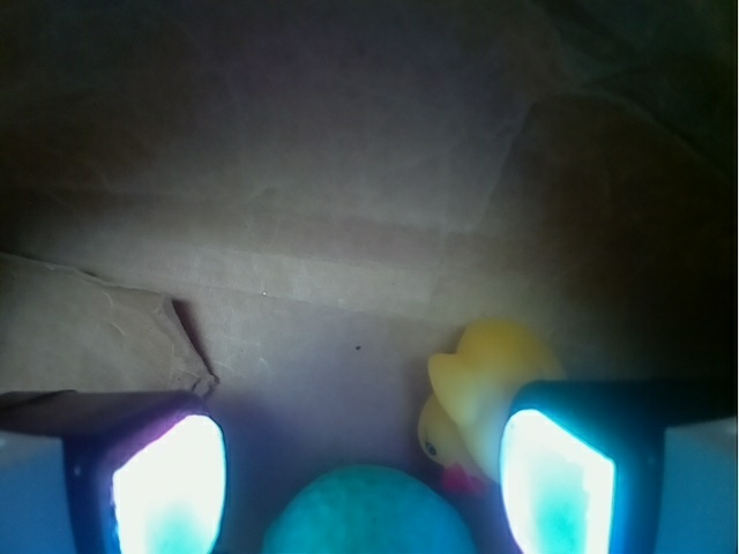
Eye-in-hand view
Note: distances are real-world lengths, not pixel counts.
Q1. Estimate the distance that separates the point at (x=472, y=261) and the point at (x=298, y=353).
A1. 4 centimetres

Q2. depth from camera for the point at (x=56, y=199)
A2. 8 centimetres

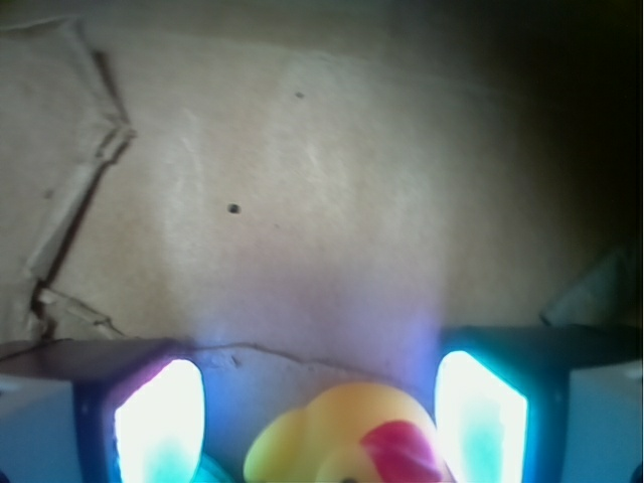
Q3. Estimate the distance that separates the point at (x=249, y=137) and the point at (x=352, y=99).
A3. 4 centimetres

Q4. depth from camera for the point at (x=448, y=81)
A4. 11 centimetres

